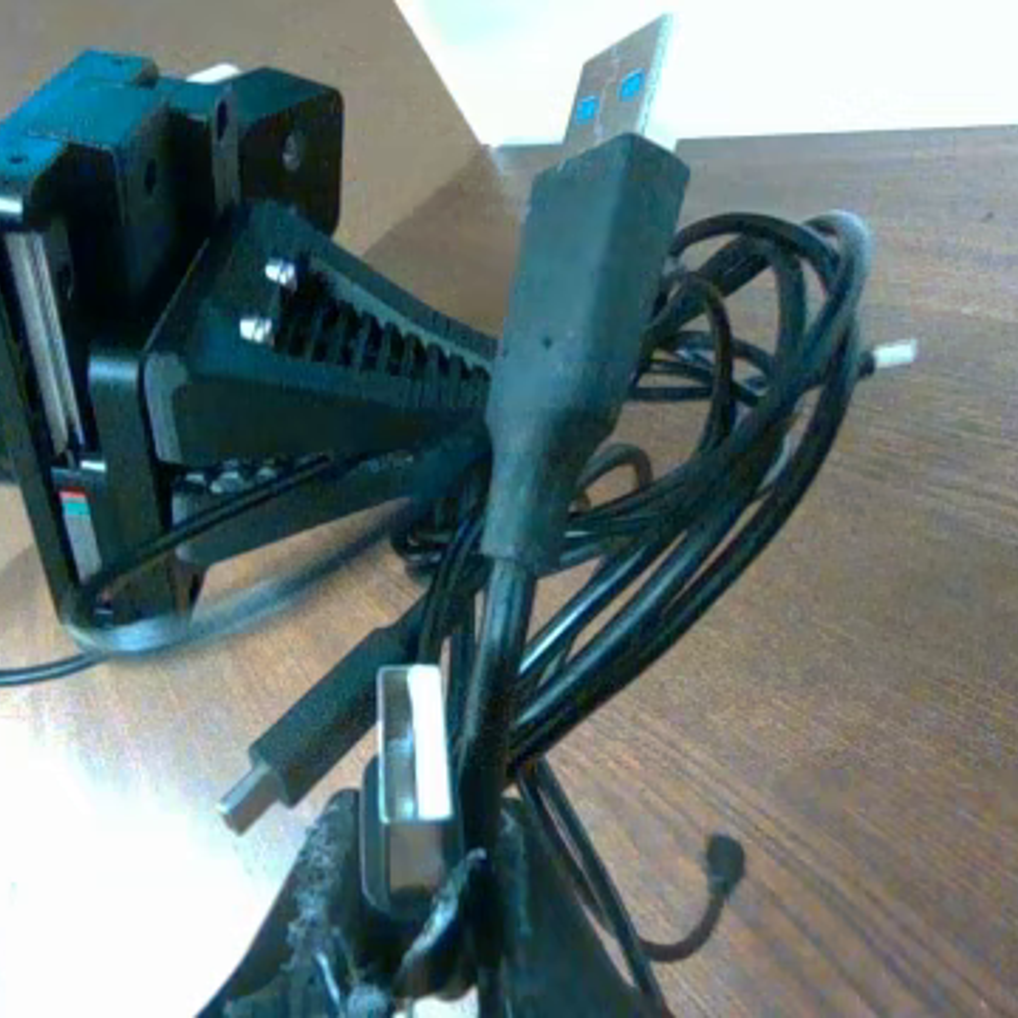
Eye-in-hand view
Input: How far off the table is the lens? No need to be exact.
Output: 11 inches
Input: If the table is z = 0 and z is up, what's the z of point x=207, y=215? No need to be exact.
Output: 10 inches
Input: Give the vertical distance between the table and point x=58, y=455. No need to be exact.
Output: 9 inches
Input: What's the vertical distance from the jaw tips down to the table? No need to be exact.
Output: 8 inches
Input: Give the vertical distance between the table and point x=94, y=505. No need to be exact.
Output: 9 inches
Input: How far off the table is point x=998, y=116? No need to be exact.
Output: 0 inches
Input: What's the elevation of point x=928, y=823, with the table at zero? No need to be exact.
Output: 0 inches
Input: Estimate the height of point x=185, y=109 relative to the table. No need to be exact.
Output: 11 inches
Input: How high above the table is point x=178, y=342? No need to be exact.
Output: 10 inches
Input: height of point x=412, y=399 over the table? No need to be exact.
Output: 8 inches
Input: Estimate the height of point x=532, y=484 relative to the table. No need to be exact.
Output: 9 inches
